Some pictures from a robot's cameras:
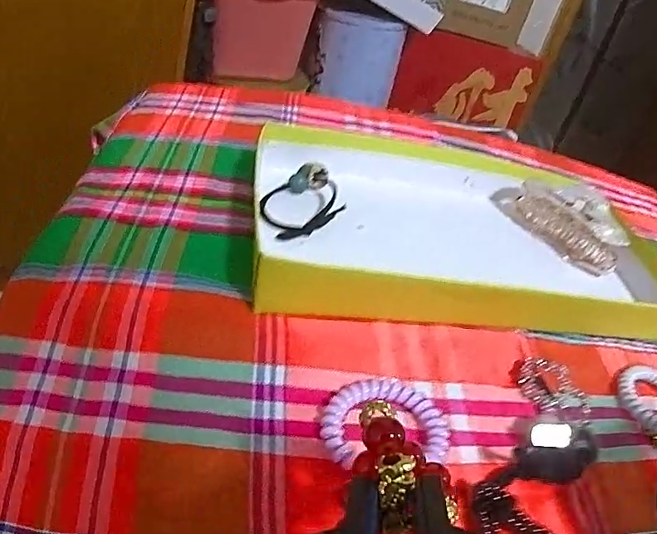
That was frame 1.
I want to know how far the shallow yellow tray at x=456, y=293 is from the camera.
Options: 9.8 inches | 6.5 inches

9.8 inches

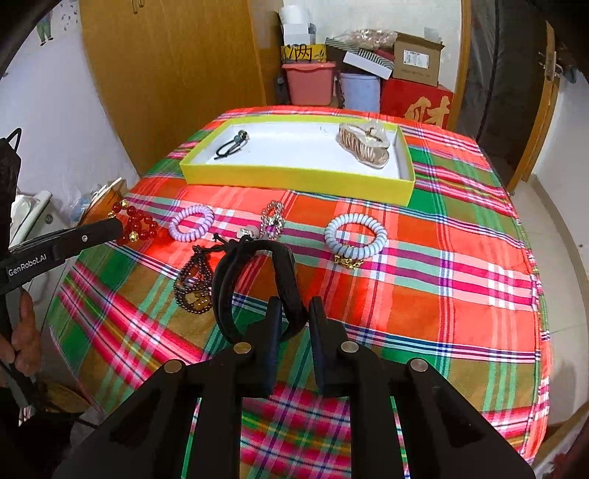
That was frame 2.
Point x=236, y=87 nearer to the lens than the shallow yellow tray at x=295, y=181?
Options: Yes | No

No

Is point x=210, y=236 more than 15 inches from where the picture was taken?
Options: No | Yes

No

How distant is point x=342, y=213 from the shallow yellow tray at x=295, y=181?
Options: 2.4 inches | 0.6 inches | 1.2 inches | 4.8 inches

2.4 inches

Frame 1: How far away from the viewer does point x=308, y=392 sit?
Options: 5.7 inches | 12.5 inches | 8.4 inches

8.4 inches

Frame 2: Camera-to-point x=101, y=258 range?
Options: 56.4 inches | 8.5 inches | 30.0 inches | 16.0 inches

8.5 inches

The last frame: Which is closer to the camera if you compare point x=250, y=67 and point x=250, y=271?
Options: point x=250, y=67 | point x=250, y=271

point x=250, y=271

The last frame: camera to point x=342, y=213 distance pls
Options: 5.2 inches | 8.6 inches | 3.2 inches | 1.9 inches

8.6 inches

